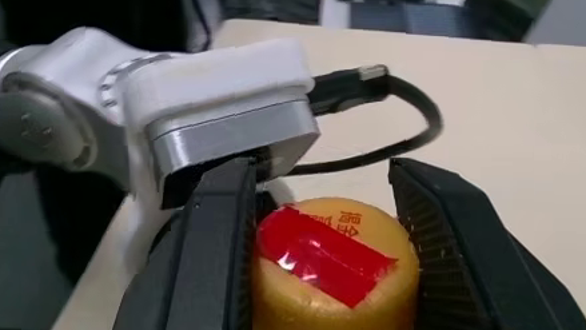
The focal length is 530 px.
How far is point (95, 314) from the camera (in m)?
0.30
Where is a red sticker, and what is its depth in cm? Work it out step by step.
Position in the image: (325, 251)
Opposite edges: (259, 223), (375, 284)
Apparent size = √((375 − 259)² + (284 − 223)²) = 131 px
True size ≈ 2.1 cm
Depth = focal length × true size / apparent size = 530 × 2.1 / 131 = 8.5 cm
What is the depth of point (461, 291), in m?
0.07
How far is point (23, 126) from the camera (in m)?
0.23
